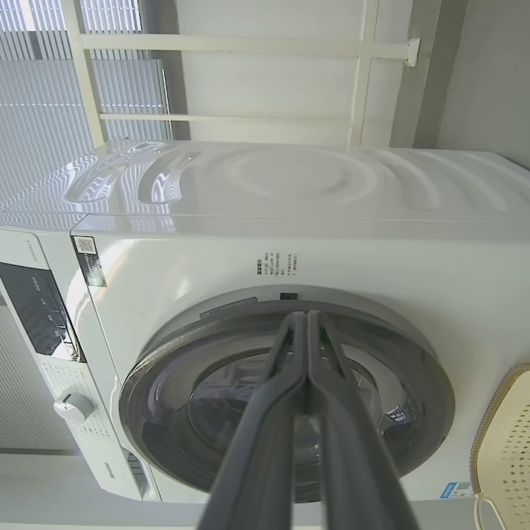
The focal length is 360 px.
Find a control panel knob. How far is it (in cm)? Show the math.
Pixel: (71, 405)
Opposite edges: (57, 399), (89, 415)
Size in the image = sqrt((89 - 57)^2 + (415 - 399)^2) = 36 px
Real size: about 4.9 cm
Distance from the camera = focal length * real size / size in the image = 360 * 4.9 / 36 = 49.0 cm
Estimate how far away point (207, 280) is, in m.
0.403
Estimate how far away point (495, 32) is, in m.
0.747
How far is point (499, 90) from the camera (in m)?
0.733
